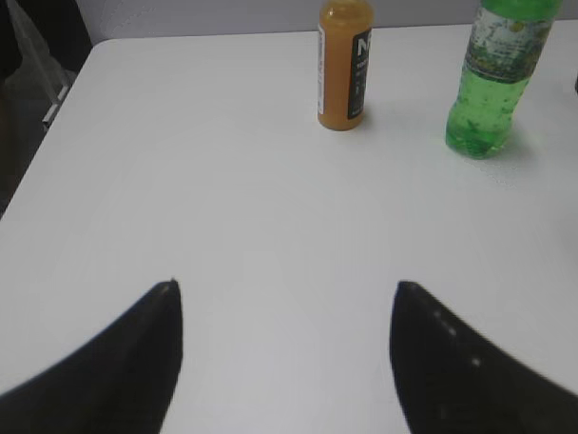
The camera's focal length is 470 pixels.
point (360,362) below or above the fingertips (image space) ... Below.
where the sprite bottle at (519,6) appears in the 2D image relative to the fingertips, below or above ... Above.
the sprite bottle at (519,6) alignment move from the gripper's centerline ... 174 mm to the right; 80 mm up.
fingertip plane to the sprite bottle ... 270 mm.
